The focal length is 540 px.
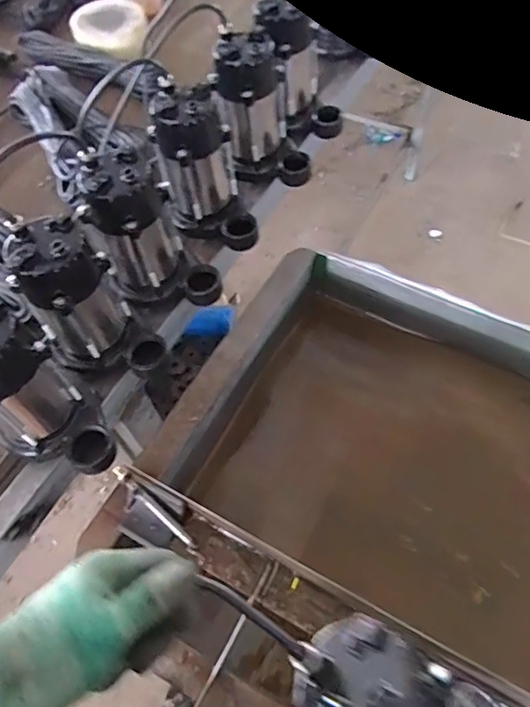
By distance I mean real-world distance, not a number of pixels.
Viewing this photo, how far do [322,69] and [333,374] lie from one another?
61.0 centimetres

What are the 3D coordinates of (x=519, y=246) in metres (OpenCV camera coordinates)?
(0.820, -0.346, 1.752)

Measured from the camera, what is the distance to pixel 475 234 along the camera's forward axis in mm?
1798

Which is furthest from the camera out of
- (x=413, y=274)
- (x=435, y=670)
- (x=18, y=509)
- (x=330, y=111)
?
(x=413, y=274)

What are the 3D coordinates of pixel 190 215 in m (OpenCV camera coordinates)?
(-0.112, -0.209, 0.824)

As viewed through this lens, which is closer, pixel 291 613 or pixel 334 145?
pixel 291 613

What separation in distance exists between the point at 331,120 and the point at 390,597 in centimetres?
75.3

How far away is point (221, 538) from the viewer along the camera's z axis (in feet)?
1.991

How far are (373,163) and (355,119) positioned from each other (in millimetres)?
194

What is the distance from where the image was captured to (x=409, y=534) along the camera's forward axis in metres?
0.795

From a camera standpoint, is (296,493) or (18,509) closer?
(18,509)

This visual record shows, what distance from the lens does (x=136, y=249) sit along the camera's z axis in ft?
2.320

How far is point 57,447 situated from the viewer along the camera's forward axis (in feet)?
2.129

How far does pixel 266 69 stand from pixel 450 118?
60.79 inches

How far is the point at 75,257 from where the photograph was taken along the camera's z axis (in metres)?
0.575

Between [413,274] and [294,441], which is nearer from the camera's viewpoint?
[294,441]

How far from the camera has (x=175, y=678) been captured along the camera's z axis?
0.552 m

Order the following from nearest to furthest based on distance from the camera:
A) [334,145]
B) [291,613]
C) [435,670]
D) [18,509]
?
[435,670], [291,613], [18,509], [334,145]

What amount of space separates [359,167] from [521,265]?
26.61 inches

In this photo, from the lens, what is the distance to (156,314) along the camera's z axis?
791 mm

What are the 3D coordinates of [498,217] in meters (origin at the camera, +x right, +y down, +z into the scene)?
(0.777, -0.454, 1.810)

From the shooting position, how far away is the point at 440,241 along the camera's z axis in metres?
1.815

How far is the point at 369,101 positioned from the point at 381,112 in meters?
0.091
